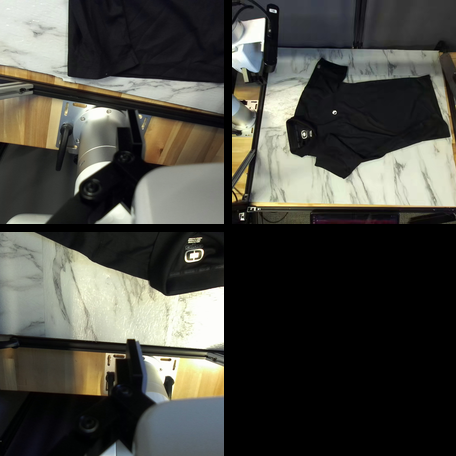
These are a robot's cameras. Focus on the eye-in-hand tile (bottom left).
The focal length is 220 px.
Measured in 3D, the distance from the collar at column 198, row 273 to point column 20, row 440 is 0.72 m.
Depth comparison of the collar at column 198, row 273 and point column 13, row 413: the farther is point column 13, row 413.
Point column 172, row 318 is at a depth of 0.53 m.
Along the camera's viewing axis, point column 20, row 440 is 0.73 m out.
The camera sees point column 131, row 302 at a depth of 0.52 m.
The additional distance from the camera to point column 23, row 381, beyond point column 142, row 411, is 0.51 m.
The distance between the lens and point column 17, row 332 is 0.54 m.
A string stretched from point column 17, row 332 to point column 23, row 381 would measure 0.14 m.
